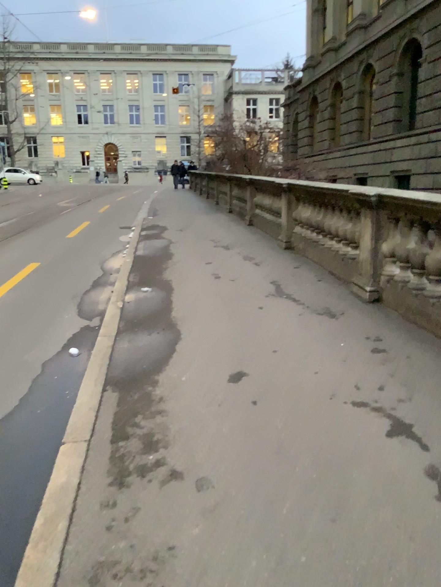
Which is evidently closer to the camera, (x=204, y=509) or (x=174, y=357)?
(x=204, y=509)

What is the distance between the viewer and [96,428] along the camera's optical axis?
8.98 feet

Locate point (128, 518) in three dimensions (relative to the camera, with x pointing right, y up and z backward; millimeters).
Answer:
(-380, -969, -2033)

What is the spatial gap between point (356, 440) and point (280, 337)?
5.01ft

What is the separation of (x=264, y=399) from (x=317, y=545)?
118 centimetres

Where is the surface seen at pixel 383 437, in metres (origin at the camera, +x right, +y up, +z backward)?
(0.85, -0.79, -2.53)

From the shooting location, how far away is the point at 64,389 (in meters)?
3.37

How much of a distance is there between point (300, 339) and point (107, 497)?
2159 millimetres

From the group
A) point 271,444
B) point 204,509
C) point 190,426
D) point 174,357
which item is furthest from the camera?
point 174,357

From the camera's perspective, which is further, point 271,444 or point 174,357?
point 174,357

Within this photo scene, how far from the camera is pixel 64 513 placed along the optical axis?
6.78 feet

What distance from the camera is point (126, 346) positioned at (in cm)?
394

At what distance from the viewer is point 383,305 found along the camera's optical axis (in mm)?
4531

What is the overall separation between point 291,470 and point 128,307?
304 cm

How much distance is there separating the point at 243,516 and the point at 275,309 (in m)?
2.74

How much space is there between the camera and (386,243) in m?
4.53

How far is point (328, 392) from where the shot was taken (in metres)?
3.05

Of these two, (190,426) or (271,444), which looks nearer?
(271,444)

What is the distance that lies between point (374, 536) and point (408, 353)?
6.26 ft

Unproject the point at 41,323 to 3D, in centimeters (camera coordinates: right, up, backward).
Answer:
(-175, -36, -478)

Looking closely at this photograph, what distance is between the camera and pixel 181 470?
7.64 ft

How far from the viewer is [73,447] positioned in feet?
8.46

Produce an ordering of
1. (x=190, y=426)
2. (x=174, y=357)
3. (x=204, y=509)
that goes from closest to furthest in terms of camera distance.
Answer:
1. (x=204, y=509)
2. (x=190, y=426)
3. (x=174, y=357)
